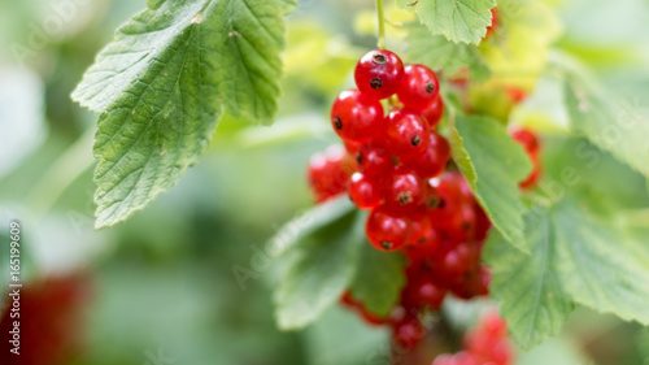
Question: Compute the norm of the vector from the serrated green leaf seen at (492, 172) to the red currant bunch seen at (405, 187).
Answer: 0.8 inches.

Question: The red currant bunch seen at (405, 187) is how far from the camera?
Answer: 7.3 inches.

Question: Depth to the serrated green leaf seen at (492, 172), please.
Answer: 7.6 inches.

Question: Which has more distance from the camera: pixel (465, 273) or pixel (245, 4)?
Answer: Pixel (465, 273).

